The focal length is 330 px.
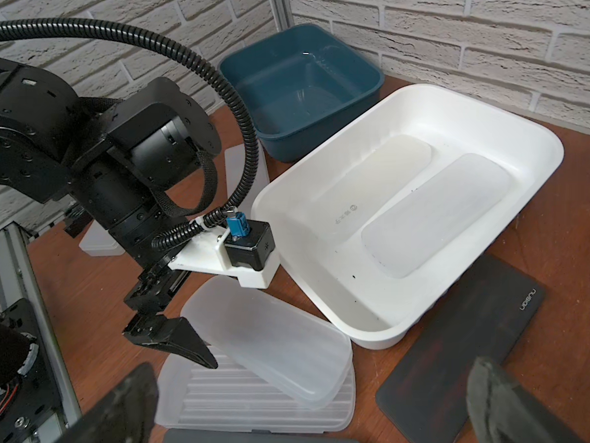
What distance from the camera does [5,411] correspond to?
1.422ft

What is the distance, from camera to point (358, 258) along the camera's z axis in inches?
17.01

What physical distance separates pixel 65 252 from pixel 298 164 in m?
0.421

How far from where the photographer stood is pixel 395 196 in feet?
1.513

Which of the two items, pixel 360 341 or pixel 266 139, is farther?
pixel 266 139

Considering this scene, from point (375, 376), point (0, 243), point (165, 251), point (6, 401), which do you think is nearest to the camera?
point (165, 251)

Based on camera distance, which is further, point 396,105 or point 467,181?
point 396,105

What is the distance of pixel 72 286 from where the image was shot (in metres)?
0.539

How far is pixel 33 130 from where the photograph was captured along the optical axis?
0.215 meters

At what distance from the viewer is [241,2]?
76.7 cm

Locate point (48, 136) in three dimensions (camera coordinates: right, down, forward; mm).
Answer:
(-158, -52, 221)

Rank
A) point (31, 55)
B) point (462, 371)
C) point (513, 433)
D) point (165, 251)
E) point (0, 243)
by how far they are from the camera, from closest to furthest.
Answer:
point (513, 433), point (165, 251), point (462, 371), point (31, 55), point (0, 243)

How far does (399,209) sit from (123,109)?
0.337 metres

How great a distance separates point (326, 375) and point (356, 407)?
0.041 m

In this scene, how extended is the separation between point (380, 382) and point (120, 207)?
289mm

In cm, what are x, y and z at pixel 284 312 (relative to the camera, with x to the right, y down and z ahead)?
(-1.1, 9.7, 39.8)

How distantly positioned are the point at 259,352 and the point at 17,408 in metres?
0.299

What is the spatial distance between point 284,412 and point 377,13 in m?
0.663

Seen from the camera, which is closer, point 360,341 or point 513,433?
point 513,433

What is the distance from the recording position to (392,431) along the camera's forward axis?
12.68 inches

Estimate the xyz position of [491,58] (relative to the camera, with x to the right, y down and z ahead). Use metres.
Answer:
(0.333, -0.258, 0.519)

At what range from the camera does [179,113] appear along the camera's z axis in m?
0.234

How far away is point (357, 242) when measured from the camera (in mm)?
445
